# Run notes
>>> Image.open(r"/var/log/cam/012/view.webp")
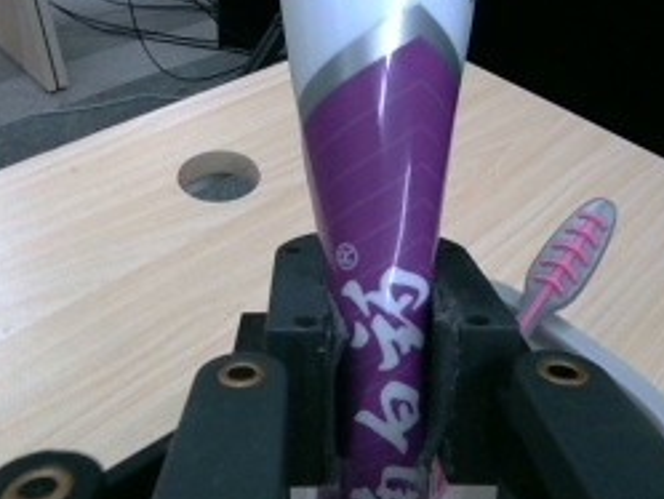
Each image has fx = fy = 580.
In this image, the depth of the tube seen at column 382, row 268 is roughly 0.085 metres.
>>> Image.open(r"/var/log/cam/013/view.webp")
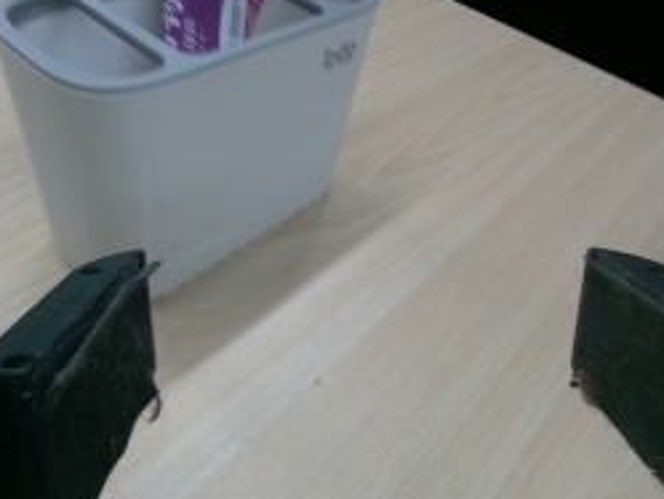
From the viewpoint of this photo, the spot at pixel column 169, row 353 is 0.240 metres away.
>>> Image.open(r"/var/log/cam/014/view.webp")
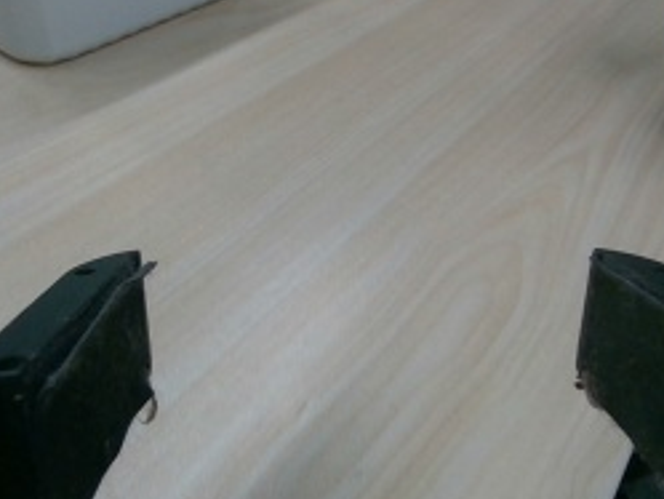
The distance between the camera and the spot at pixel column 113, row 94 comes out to 0.247 metres.
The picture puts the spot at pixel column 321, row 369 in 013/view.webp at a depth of 0.247 metres.
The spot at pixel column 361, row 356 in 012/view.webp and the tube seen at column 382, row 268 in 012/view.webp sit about 0.014 metres from each other.
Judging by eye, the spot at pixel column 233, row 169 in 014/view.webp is 0.227 metres from the camera.
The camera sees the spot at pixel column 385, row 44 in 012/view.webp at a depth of 0.081 metres.
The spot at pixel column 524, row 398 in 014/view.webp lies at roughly 0.178 metres from the camera.
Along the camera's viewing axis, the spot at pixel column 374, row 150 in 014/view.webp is 0.248 metres out.
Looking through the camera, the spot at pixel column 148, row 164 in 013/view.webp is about 0.195 metres away.
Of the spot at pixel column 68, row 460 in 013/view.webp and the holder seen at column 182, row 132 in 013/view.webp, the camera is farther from the holder seen at column 182, row 132 in 013/view.webp.
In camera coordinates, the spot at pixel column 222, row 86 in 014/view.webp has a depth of 0.262 metres.
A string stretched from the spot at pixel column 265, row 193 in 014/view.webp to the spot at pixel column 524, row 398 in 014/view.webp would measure 0.115 metres.
